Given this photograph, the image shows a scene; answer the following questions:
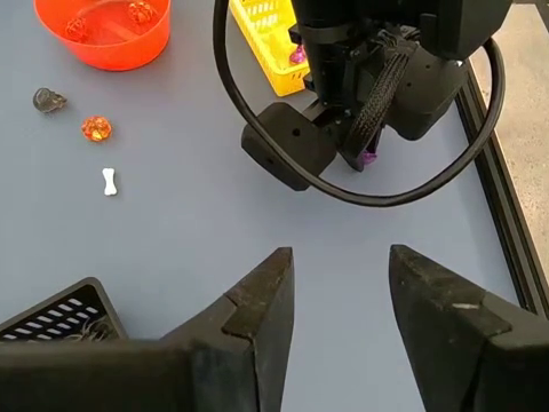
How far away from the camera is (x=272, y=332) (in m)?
0.075

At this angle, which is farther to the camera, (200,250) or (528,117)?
(528,117)

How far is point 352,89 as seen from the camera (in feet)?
0.851

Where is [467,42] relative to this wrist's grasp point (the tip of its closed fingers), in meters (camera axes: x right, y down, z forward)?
(0.076, -0.098, 0.067)

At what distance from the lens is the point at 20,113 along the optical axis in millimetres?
359

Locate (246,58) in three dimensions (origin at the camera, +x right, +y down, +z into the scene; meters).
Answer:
(-0.029, -0.155, 0.398)

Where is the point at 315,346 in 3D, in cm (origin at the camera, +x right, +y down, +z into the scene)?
(3.3, 11.3, 30.2)

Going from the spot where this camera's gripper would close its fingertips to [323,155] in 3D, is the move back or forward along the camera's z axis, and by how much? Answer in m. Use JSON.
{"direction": "forward", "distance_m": 0.155}

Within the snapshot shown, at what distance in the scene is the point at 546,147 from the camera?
53.12 inches

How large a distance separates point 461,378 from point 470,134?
37.1cm

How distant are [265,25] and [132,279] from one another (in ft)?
0.951

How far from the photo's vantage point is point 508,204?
337 mm

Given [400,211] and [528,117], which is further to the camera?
[528,117]

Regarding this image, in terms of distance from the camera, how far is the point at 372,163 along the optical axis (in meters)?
0.362

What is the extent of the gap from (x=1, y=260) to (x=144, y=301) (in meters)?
0.118

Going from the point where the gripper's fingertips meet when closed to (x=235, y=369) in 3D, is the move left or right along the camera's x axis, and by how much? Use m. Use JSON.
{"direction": "left", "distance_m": 0.024}

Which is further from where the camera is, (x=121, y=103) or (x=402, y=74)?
(x=121, y=103)

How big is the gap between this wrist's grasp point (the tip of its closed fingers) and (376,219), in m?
0.247

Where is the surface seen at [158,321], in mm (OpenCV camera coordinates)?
(-91, 91, 303)

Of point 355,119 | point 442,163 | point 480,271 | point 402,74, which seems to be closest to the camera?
point 402,74

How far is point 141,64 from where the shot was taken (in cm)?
38.2

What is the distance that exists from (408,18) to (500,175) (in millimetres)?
236

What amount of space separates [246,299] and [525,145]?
161.1cm

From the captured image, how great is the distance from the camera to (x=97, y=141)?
13.95 inches

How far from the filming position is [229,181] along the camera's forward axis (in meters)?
0.348

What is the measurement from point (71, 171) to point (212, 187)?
0.123 meters

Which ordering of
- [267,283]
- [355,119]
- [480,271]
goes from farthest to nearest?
[480,271] → [355,119] → [267,283]
